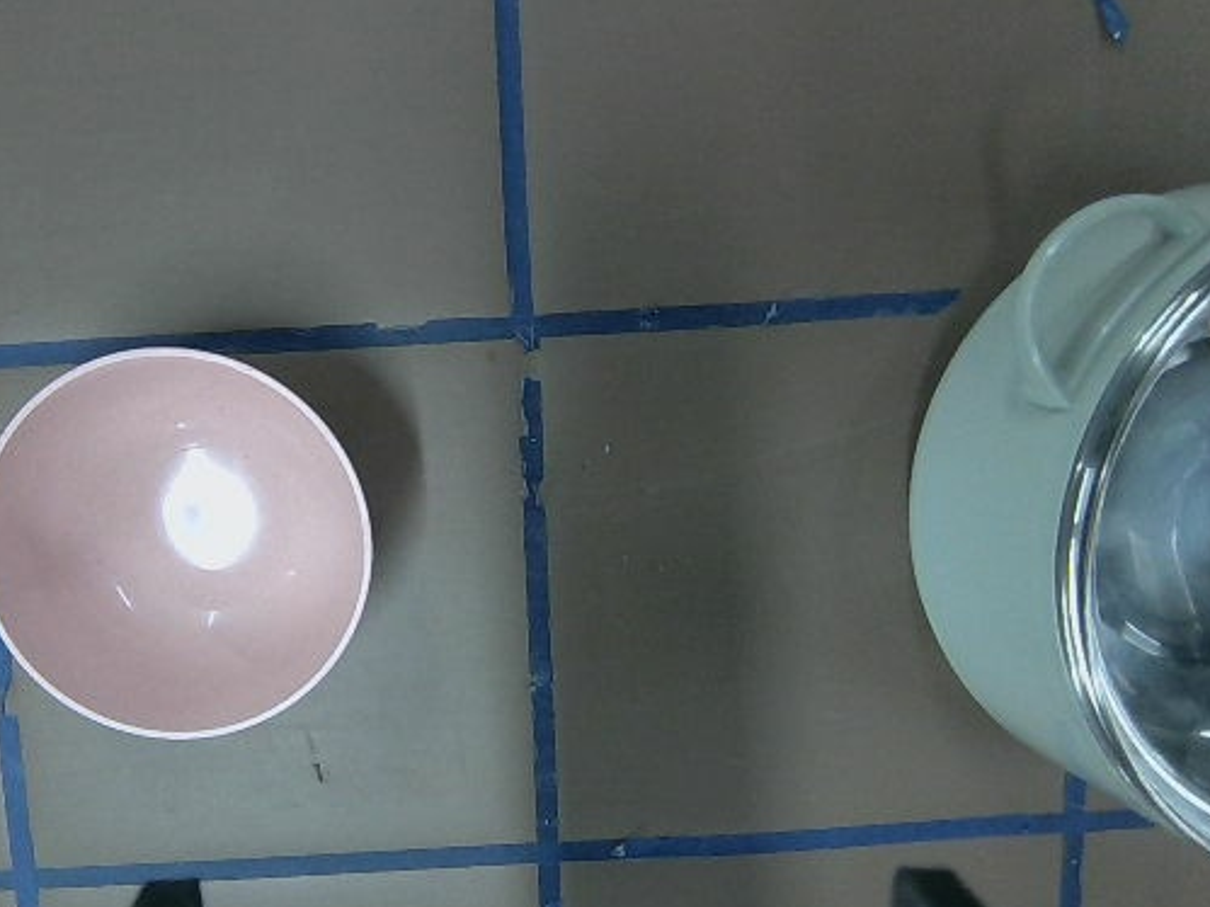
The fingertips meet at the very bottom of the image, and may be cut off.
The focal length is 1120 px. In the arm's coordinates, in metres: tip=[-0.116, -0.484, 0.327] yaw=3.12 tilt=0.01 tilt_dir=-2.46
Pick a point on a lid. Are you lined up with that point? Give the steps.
Lid: pixel (1143, 498)
Where the gripper would land: (481, 552)
Error right in the picture ≈ 0.263 m
Error up in the picture ≈ 0.022 m
Picture right, in the arm's axes = (cos(yaw), sin(yaw)) = (cos(3.12), sin(3.12)) = (-1.000, 0.022)
Picture up, in the arm's axes = (-sin(yaw), cos(yaw)) = (-0.022, -1.000)
Move = error right × picture right + error up × picture up = 0.263 × (-1.000, 0.022) + 0.022 × (-0.022, -1.000) = (-0.263, -0.016) m
Goal = tip + move = (-0.116, -0.484) + (-0.263, -0.016) = (-0.379, -0.500) m
Distance to move = √((-0.263)² + (-0.016)²) = 0.263 m
Lined up (within 0.02 m)? 0.263 ≥ 0.02, so no
